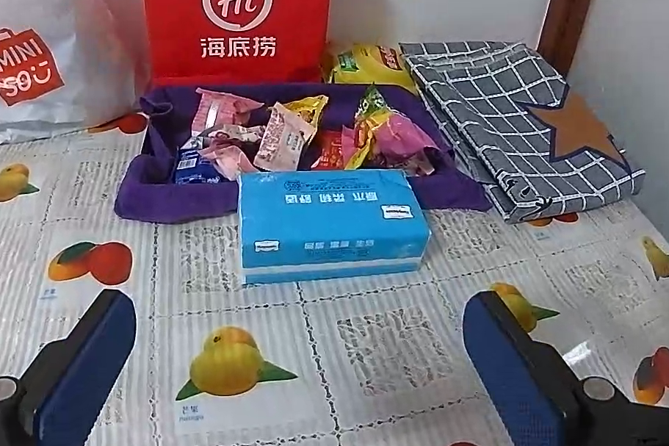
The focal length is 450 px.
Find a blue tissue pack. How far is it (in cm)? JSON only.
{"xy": [308, 224], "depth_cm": 35.7}
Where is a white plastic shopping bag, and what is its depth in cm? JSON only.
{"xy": [19, 31], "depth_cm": 42.5}
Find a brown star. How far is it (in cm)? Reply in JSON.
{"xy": [573, 124], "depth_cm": 56.1}
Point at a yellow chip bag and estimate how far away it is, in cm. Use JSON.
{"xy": [362, 65], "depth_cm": 63.1}
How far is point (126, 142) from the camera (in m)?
0.53
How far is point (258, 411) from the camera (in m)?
0.28
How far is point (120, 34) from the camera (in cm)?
53.8
